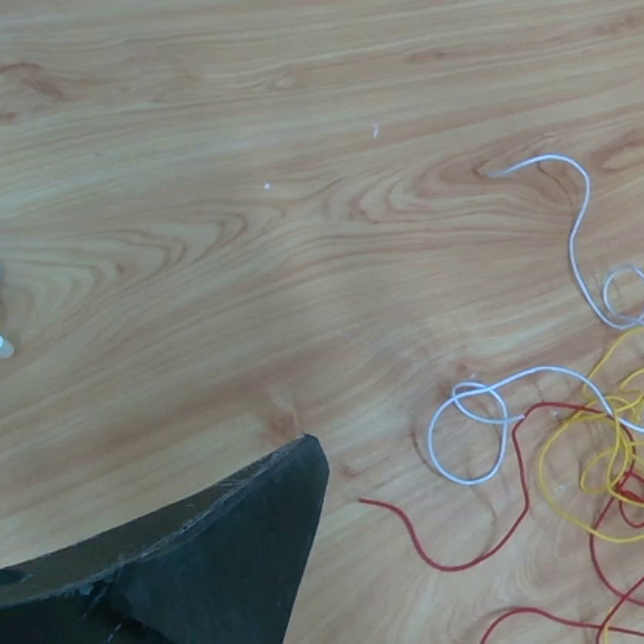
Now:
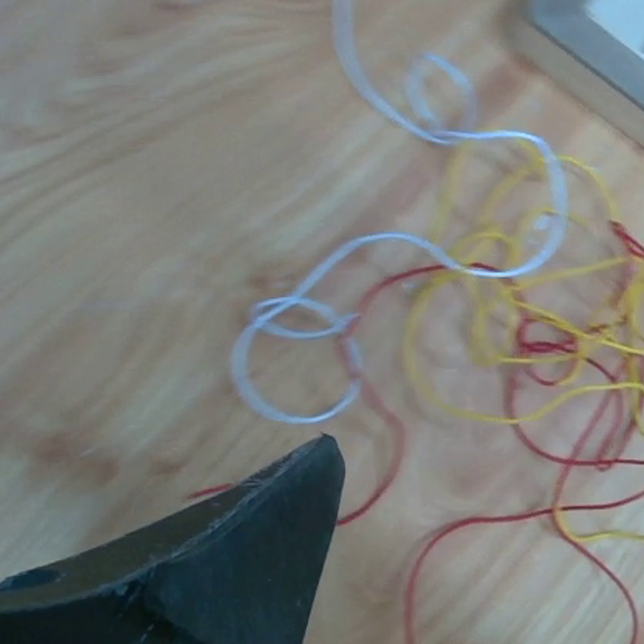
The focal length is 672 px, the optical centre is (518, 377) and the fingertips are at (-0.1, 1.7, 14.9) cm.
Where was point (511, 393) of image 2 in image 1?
[598, 522]
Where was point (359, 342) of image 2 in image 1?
[508, 439]
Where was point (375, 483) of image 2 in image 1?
[481, 550]
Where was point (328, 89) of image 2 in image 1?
[552, 261]
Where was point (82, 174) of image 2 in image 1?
[383, 251]
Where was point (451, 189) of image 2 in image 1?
[605, 359]
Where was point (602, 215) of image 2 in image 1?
out of view
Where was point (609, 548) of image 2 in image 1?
out of view
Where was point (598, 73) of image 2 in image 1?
out of view
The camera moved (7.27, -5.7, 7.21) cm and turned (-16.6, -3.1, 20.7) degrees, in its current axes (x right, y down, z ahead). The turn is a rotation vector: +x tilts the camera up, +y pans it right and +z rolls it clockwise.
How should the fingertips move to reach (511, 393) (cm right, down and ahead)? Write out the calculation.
Match in image 1: (598, 522)
Lens distortion: small
With the camera's turn undone = (598, 522) rotated by (16.6, 3.1, -20.7) degrees = (644, 286)
Disparity in x = 644 - 511 = 133 px
Pixels from centre = 644 - 518 = 126 px
Depth = (focal length * move right - pixels from centre * move ahead) / disparity = (672 * 7.27 - 126 * 7.21) / 133 = (4885.44 - 908.46) / 133 = 3976.98 / 133 = 29.9 cm
Right of the camera = (x - centre x) * depth / focal length = (511 - 518) * 29.9 / 672 = -0.3 cm
Down from the camera = (y - centre y) * depth / focal length = (393 - 377) * 29.9 / 672 = 0.7 cm
From the fingertips = (right, down, depth) - fingertips = (-0.3, 0.7, 29.9) - (-0.1, 1.7, 14.9) = (-0.2, -1.0, 15.0) cm
Is that point where the fingertips would close? no
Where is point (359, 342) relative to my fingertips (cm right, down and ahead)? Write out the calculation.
Match in image 1: (508, 439)
Lens distortion: small
With the camera's turn undone = (508, 439) rotated by (16.6, 3.1, -20.7) degrees = (531, 239)
Disparity in x = 531 - 359 = 172 px
Pixels from centre = 531 - 518 = 13 px
Depth = (focal length * move right - pixels from centre * move ahead) / disparity = (672 * 7.27 - 13 * 7.21) / 172 = (4885.44 - 93.73) / 172 = 4791.71 / 172 = 27.9 cm
Right of the camera = (x - centre x) * depth / focal length = (359 - 518) * 27.9 / 672 = -6.6 cm
Down from the camera = (y - centre y) * depth / focal length = (342 - 377) * 27.9 / 672 = -1.5 cm
From the fingertips = (right, down, depth) - fingertips = (-6.6, -1.5, 27.9) - (-0.1, 1.7, 14.9) = (-6.5, -3.2, 13.0) cm
Is that point where the fingertips would close? no
